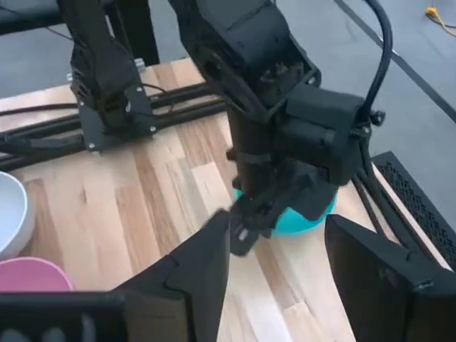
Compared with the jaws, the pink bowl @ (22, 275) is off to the left.
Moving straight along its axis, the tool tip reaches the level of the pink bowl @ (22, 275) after 8 in.
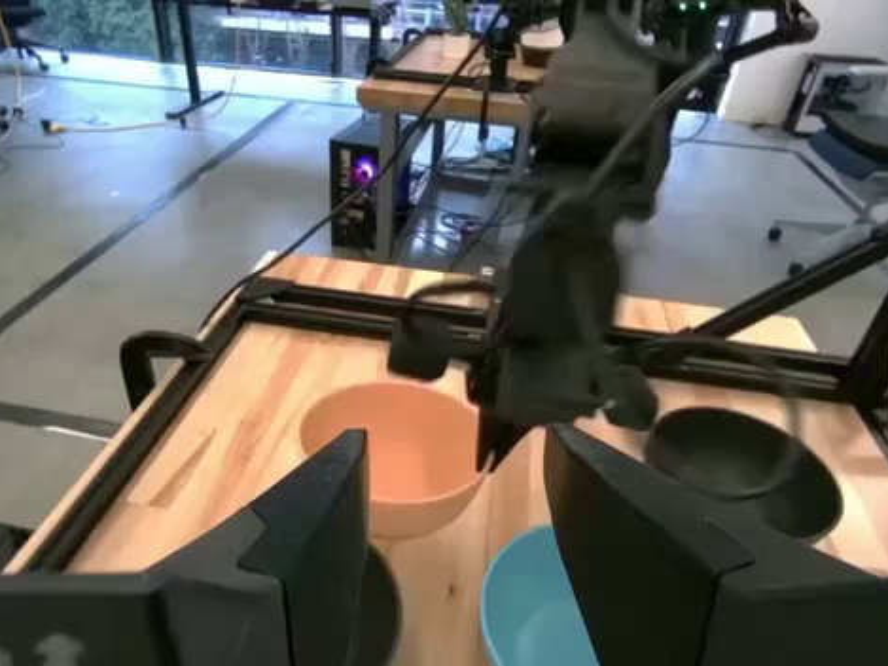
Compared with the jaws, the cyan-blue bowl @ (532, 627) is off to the right.
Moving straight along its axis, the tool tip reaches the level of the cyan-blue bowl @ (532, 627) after 10 in.
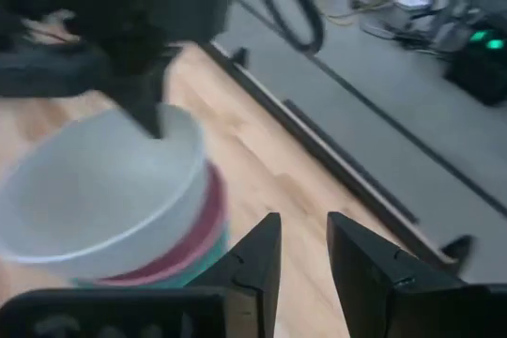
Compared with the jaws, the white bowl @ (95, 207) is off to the left.
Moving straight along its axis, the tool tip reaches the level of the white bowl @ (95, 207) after 6 in.
